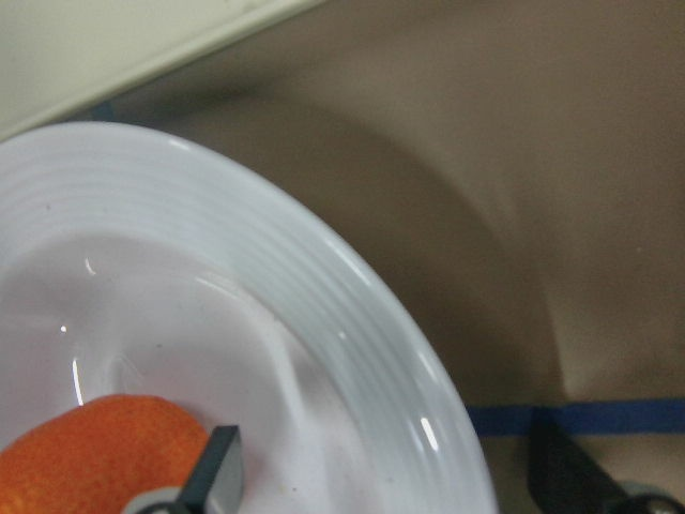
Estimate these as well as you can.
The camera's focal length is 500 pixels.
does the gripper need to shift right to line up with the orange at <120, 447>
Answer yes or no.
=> No.
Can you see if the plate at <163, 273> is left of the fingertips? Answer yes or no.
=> Yes.
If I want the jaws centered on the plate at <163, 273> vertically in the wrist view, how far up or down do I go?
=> In gripper coordinates, the vertical delta from the gripper's pointing axis to the plate at <163, 273> is 5.2 centimeters up.
